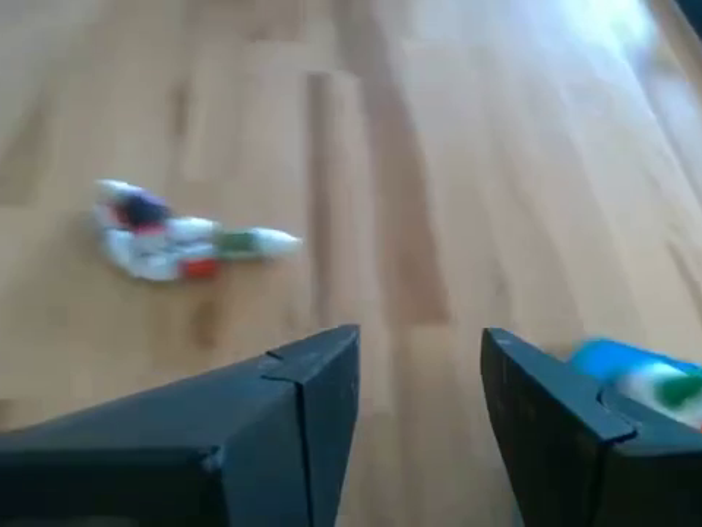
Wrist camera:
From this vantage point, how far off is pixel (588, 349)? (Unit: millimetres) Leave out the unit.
229
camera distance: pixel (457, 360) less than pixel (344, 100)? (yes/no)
yes
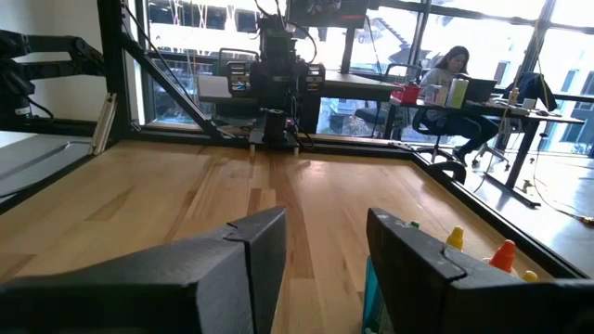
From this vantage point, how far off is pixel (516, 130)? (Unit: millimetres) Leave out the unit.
3163
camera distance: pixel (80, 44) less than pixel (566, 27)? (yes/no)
yes
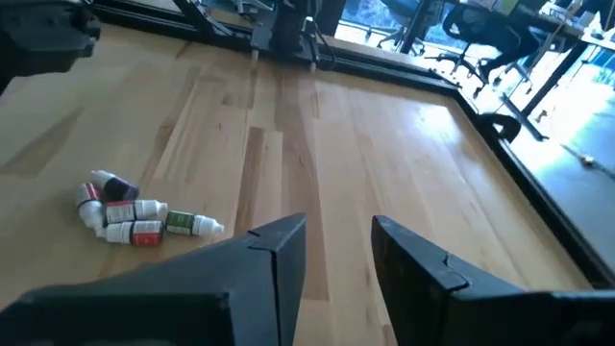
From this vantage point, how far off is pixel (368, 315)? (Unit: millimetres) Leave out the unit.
271
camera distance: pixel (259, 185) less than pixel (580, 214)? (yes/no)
yes
